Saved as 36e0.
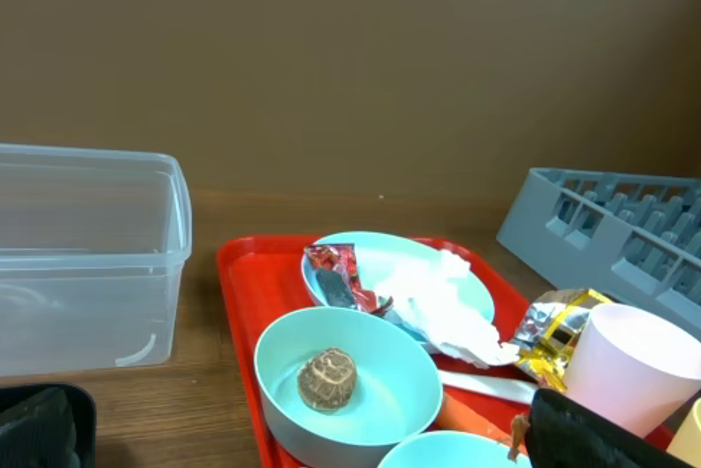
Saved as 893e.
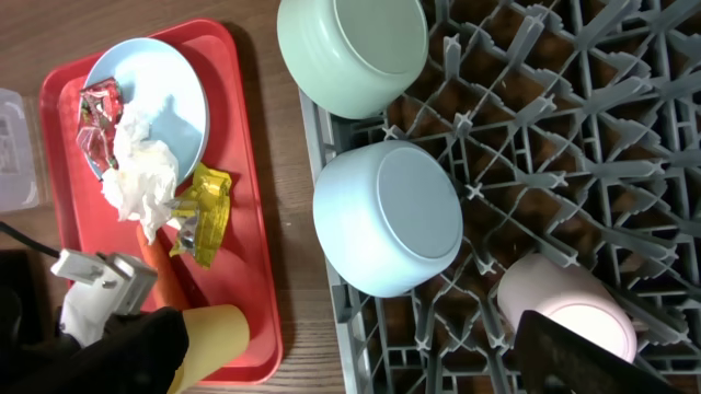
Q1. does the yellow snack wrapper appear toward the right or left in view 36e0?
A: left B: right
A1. B

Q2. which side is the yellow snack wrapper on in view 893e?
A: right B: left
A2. B

